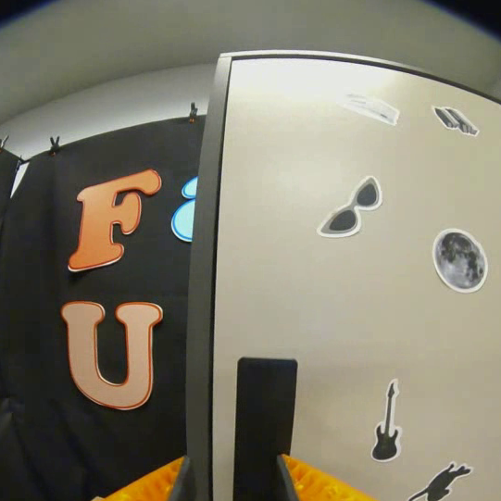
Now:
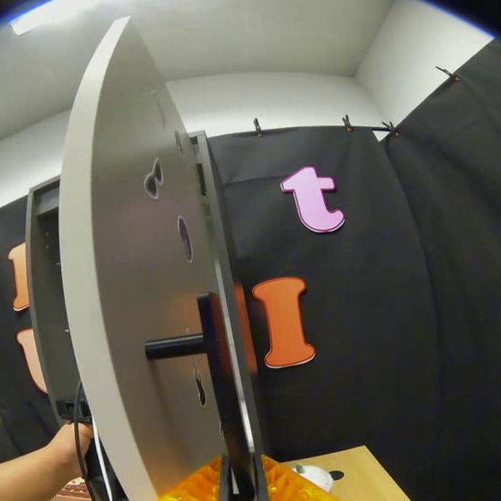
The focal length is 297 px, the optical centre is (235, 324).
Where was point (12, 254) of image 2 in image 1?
[84, 194]
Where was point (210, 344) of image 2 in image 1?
moved
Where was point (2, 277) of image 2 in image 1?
[61, 223]
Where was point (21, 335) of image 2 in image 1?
[69, 308]
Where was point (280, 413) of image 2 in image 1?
hidden
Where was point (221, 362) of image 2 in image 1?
moved
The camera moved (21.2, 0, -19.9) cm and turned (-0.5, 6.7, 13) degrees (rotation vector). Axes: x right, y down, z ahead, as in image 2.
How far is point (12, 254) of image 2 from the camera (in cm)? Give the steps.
Match in image 1: (84, 194)
Lens distortion: too large to triangulate
Estimated depth ≈ 77.5 cm
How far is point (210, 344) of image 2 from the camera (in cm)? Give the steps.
Match in image 1: it moved, so can't triangulate
Estimated depth ≈ 12.1 cm
